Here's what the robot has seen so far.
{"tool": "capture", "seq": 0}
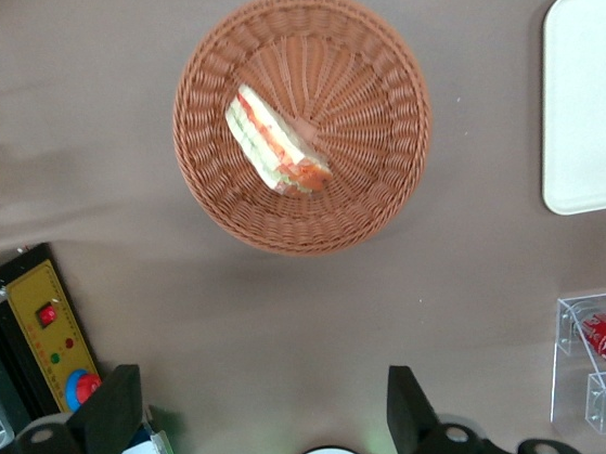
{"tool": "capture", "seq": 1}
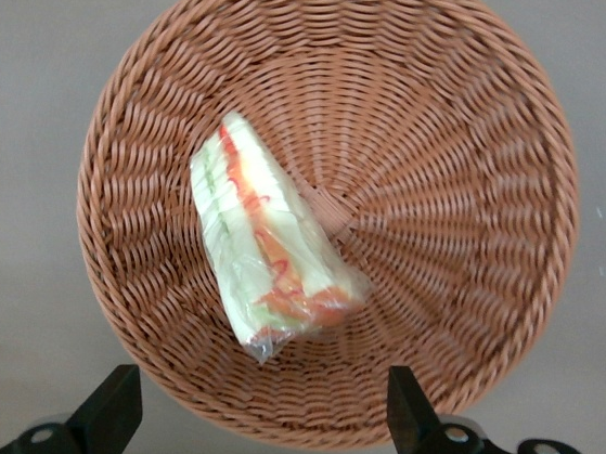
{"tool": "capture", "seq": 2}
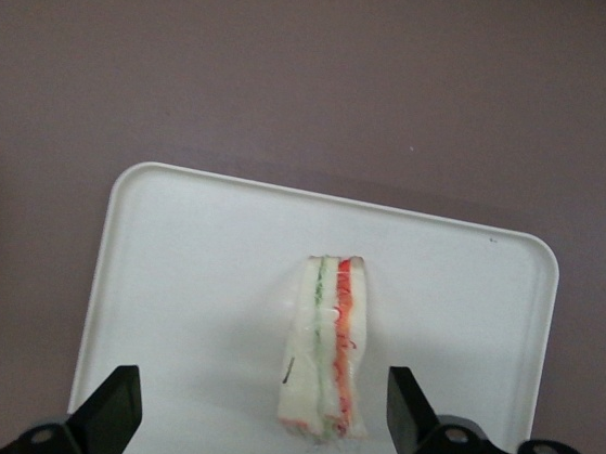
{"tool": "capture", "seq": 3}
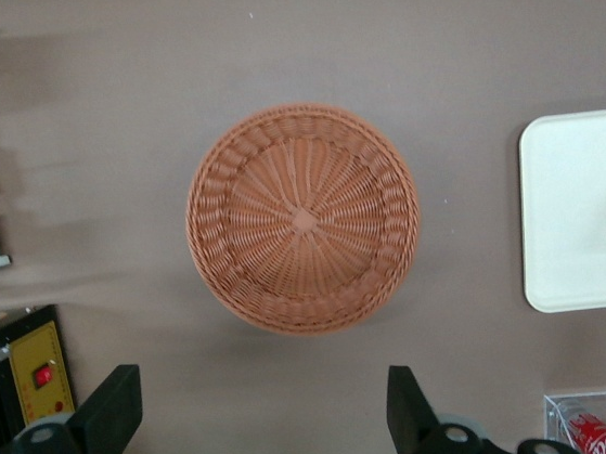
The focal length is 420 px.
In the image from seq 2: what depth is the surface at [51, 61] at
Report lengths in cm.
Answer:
It's about 36.5 cm away.
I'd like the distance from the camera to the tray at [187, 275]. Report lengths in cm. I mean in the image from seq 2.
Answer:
I'd say 35.4 cm.
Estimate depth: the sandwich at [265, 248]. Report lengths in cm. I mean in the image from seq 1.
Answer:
Approximately 18.9 cm.
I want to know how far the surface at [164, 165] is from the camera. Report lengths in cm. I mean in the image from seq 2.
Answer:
35.2 cm, roughly.
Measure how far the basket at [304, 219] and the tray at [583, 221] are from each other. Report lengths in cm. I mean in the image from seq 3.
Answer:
Somewhere around 38.3 cm.
